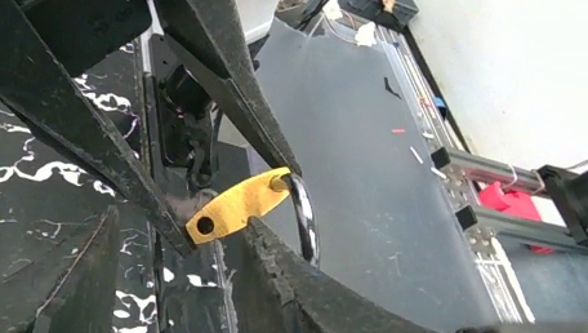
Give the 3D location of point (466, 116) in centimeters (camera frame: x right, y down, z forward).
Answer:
(78.6, -23.5, 280.7)

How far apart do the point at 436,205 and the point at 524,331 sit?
0.866 meters

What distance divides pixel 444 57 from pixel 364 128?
220.4cm

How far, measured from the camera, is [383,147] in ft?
2.891

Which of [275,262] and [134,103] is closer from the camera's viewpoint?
[275,262]

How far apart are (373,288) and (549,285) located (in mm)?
414

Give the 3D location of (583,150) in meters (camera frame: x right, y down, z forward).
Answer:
(1.095, -0.065, 2.396)

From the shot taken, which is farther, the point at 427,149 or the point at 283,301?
the point at 427,149

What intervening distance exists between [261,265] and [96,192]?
450 mm

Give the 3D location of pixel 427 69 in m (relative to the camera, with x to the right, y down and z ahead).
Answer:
(0.658, -0.495, 2.998)

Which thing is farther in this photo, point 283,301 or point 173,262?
point 173,262

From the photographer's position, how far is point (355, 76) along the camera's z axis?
0.951 metres

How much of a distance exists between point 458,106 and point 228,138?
7.664ft

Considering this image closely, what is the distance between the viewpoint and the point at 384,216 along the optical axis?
0.787 meters

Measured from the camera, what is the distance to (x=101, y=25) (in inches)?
6.78

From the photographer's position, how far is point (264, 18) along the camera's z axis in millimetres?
526

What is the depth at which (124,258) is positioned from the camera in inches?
19.59

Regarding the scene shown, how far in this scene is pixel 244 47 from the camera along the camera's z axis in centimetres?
15.9

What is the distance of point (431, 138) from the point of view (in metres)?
0.988

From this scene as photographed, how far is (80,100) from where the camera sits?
13.9 centimetres

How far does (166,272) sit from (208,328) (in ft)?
0.210

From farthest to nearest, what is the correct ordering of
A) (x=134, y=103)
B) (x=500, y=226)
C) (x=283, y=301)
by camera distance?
(x=500, y=226) > (x=134, y=103) > (x=283, y=301)

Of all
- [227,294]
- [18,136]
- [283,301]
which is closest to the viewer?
[283,301]
